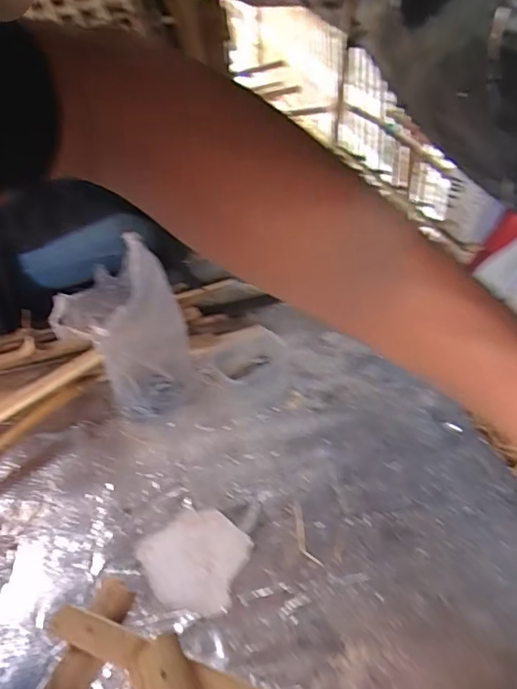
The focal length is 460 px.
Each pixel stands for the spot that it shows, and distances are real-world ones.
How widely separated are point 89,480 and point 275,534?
23.1 cm

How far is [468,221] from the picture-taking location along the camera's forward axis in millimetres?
1203

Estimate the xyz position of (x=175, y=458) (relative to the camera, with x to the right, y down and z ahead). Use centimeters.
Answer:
(-10.1, 13.8, 55.5)

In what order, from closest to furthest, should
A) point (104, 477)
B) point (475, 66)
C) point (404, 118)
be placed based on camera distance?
point (104, 477) → point (475, 66) → point (404, 118)

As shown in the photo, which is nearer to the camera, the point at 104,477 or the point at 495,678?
the point at 495,678

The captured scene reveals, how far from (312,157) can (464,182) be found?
1.14 meters

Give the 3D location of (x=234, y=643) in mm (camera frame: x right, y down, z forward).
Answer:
(-21, 257, 393)

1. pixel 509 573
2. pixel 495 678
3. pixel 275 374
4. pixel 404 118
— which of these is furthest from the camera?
pixel 404 118

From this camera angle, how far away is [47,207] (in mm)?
599

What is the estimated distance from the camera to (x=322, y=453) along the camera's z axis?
53.9 cm

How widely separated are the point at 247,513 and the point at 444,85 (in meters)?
1.05

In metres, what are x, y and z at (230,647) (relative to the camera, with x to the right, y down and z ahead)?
(-0.024, 0.259, 0.391)

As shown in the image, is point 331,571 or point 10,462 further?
point 10,462

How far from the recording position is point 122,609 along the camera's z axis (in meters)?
0.34

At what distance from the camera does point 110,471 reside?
21.50 inches

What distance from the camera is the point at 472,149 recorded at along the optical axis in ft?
3.31

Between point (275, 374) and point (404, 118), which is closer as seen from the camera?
point (275, 374)

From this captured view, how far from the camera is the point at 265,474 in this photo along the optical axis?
0.52m

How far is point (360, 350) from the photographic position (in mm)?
666

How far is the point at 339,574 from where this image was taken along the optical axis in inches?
17.07

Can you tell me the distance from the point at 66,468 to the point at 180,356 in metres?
0.19

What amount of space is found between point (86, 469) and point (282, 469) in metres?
0.23

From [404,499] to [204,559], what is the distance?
21.6 centimetres
